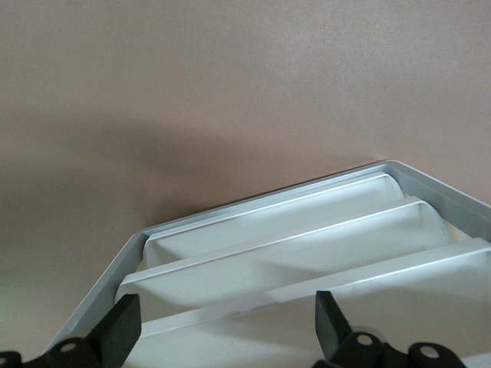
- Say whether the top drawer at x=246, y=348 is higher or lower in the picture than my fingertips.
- In the picture, the top drawer at x=246, y=348 appears lower than the fingertips.
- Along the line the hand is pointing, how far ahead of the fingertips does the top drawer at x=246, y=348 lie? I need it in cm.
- 1.1 centimeters in the pointing direction.
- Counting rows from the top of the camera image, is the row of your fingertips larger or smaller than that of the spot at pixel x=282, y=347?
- The row number is smaller for the fingertips.
